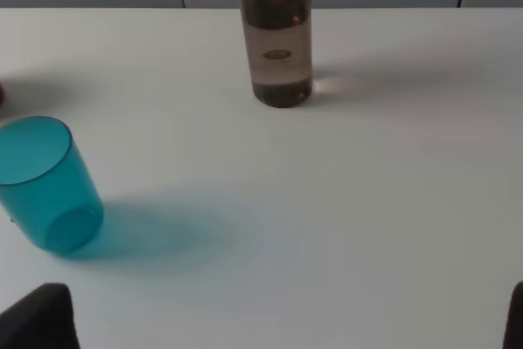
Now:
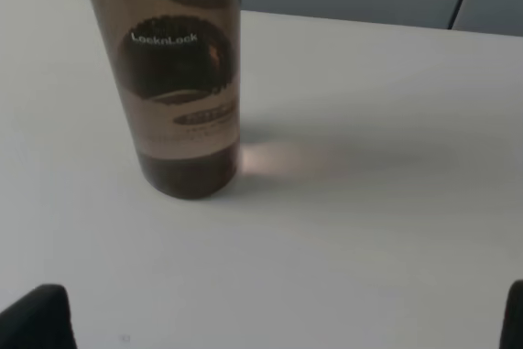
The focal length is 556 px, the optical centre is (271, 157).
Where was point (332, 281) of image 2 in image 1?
[379, 141]
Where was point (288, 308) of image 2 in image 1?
[353, 154]
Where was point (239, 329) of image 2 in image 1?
[323, 165]
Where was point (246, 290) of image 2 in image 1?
[326, 148]
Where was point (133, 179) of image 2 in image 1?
[249, 101]
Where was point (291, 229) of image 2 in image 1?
[351, 118]
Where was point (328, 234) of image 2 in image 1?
[375, 119]
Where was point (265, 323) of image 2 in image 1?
[339, 162]
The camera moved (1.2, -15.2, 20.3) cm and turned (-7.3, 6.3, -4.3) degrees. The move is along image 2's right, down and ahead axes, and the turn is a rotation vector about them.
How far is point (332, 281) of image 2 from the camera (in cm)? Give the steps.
Match in image 1: (379, 141)
Lens distortion: small
With the camera's turn undone = (379, 141) rotated by (7.3, -6.3, 4.3) degrees = (321, 76)
Shift in y = 76 - 281 = -205 px
Pixels from centre = 76 - 157 = -81 px
Depth = (focal length × move down - pixels from centre × move ahead) / shift = (556 × (-15.2) - (-81) × 20.3) / (-205) = (-8451.2 - (-1644.3)) / (-205) = -6806.9 / (-205) = 33.2 cm
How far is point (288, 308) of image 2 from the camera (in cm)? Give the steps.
Match in image 1: (353, 154)
Lens distortion: small
With the camera's turn undone = (353, 154) rotated by (7.3, -6.3, 4.3) degrees = (294, 87)
Shift in y = 87 - 308 = -221 px
Pixels from centre = 87 - 157 = -70 px
Depth = (focal length × move down - pixels from centre × move ahead) / shift = (556 × (-15.2) - (-70) × 20.3) / (-221) = (-8451.2 - (-1421)) / (-221) = -7030.2 / (-221) = 31.8 cm
